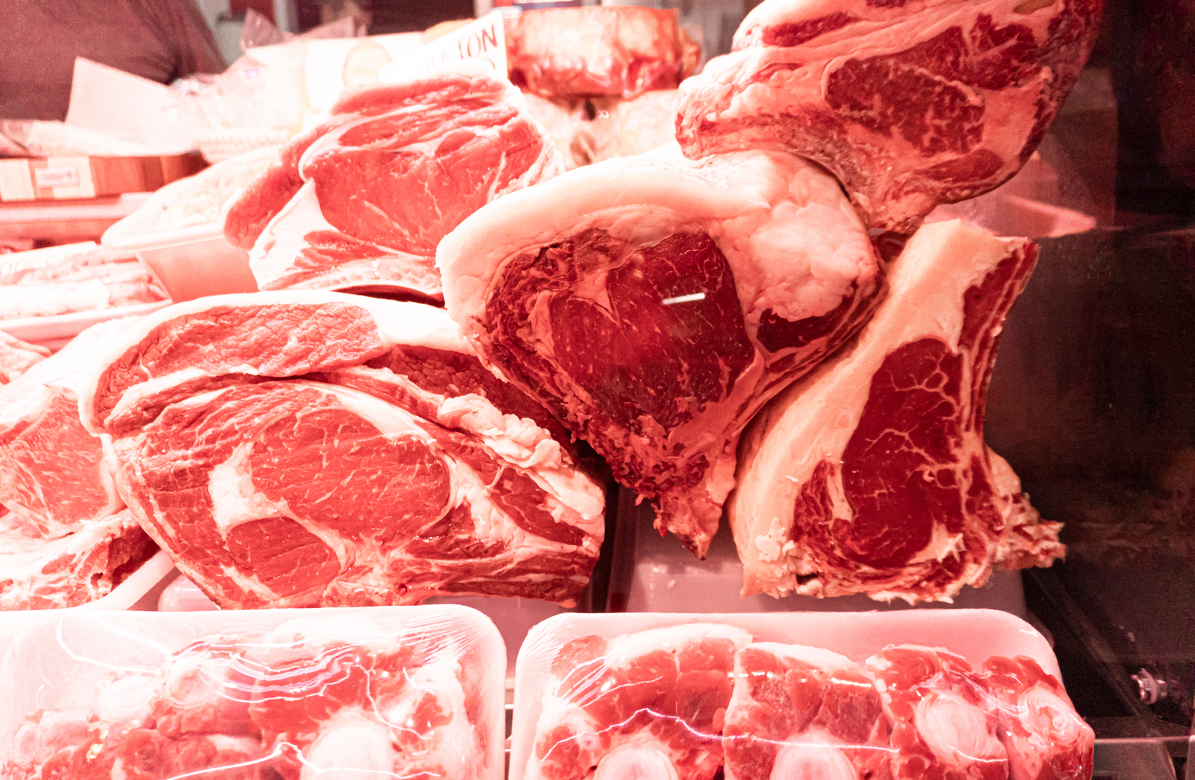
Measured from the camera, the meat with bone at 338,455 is 0.38 metres away.
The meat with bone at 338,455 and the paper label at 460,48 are 0.27 metres apart.
